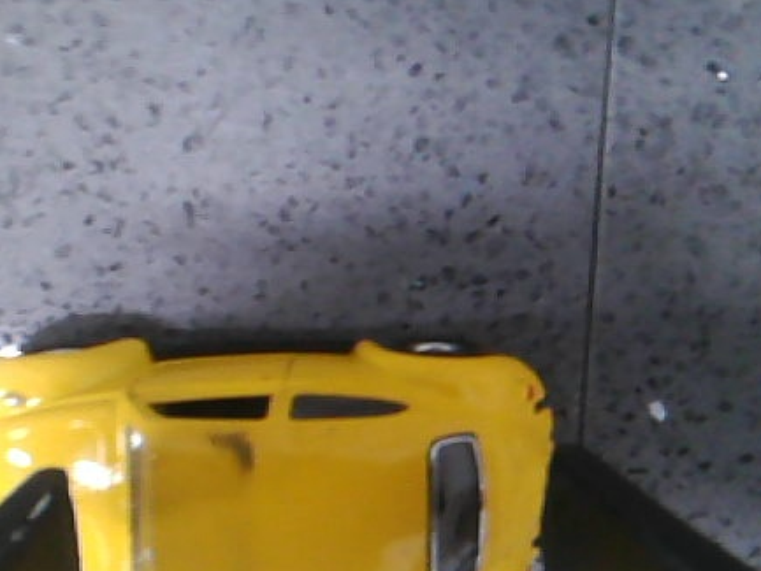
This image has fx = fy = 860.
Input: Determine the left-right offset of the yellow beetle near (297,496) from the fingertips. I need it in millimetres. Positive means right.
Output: -4
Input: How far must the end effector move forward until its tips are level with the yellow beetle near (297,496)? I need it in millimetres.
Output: 14
